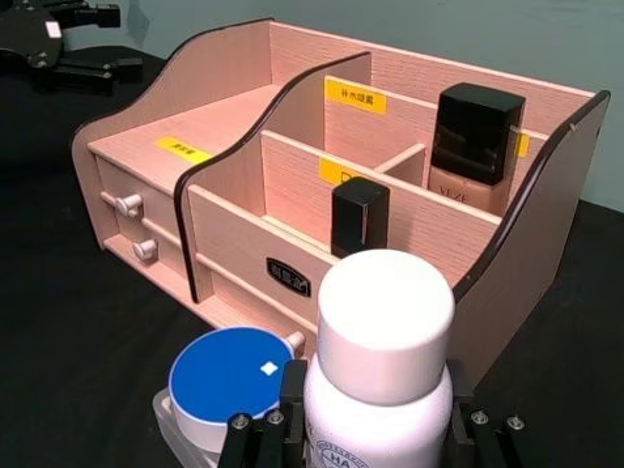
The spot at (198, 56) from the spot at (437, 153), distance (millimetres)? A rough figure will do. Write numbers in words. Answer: Two hundred eighteen millimetres
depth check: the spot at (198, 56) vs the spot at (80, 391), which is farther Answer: The spot at (198, 56)
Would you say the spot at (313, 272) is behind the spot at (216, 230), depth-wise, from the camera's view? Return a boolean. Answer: False
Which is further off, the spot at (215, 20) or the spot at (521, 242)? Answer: The spot at (215, 20)
